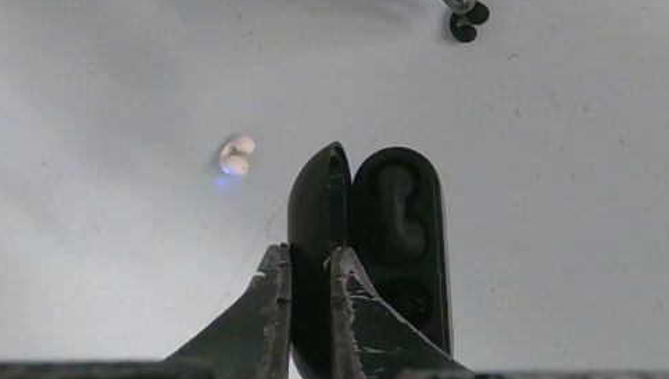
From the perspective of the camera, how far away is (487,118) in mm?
378

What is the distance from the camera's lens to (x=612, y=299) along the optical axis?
1.134 ft

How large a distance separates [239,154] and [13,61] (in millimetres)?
205

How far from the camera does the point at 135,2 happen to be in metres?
0.44

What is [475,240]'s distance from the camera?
36.6cm

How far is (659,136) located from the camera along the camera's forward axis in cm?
35.6

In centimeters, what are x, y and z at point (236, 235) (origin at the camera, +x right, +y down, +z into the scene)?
(-6.5, 3.0, 39.6)

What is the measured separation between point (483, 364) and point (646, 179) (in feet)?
0.47

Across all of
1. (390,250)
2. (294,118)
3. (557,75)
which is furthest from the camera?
(294,118)

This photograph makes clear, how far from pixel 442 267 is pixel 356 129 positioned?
0.24 m

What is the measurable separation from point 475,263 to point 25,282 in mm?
311

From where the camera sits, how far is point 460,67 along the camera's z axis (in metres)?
0.39

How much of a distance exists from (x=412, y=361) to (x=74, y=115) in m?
0.42

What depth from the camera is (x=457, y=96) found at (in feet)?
1.26

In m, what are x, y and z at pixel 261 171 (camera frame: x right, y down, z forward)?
(-0.049, -0.012, 0.400)

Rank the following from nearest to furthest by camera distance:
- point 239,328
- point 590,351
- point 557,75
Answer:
point 239,328 → point 590,351 → point 557,75

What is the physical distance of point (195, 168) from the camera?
0.41 metres

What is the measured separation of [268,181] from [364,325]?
0.31m

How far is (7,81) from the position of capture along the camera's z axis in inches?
17.83

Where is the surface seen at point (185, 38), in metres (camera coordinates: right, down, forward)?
(-0.108, -0.110, 0.430)

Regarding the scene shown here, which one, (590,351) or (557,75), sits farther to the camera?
(557,75)

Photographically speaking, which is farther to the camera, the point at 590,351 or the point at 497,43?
the point at 497,43

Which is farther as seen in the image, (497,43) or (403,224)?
(497,43)
